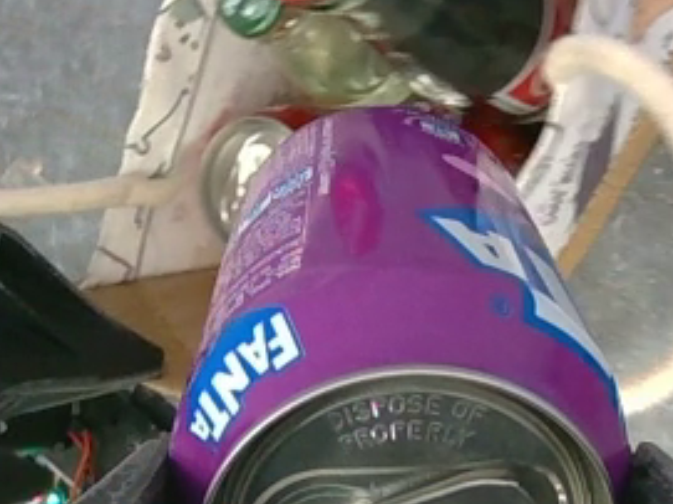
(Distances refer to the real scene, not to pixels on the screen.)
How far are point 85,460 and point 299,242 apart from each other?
47.9 centimetres

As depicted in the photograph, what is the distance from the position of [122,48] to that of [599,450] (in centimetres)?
48.9

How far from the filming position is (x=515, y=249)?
0.460 feet

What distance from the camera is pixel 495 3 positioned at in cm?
28.0

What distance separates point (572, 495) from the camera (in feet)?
0.398

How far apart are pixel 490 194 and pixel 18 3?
0.508 meters

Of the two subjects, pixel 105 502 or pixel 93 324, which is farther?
pixel 93 324

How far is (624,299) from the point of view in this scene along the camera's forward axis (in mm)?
429

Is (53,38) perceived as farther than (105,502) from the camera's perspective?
Yes

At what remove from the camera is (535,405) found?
0.377 feet

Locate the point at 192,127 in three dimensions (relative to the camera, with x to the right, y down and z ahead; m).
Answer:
(-0.055, -0.047, 0.387)

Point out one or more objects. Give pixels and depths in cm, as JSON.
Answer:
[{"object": "cream handles", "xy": [1, 43], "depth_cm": 61.0}, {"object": "purple Fanta can", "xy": [401, 413], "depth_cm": 11.6}]

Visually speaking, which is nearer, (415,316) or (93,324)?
(415,316)

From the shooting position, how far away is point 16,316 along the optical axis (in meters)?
0.329

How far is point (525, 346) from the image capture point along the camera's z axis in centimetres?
12.0

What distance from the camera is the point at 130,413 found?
0.568 meters

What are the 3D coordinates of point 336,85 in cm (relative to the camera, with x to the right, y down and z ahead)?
(0.1, -5.9, 35.8)

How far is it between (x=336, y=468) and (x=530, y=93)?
0.216m
